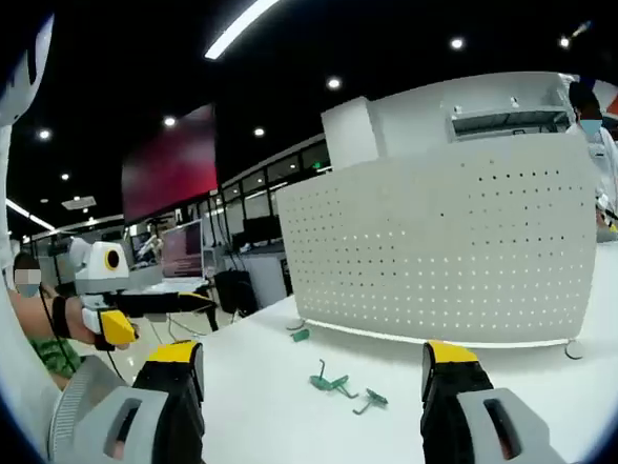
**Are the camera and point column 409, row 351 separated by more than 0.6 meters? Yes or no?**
no

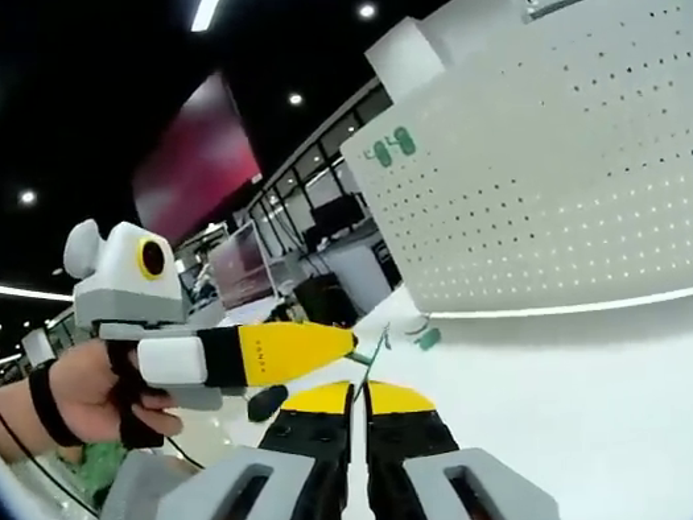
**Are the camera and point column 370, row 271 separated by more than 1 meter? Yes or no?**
yes

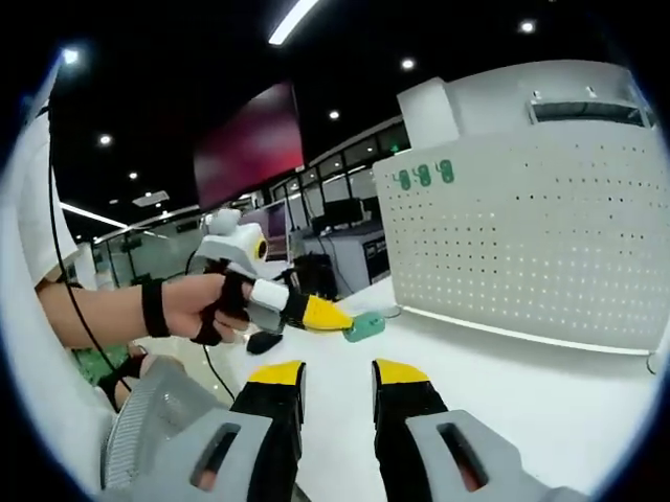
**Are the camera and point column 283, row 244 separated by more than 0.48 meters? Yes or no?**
yes

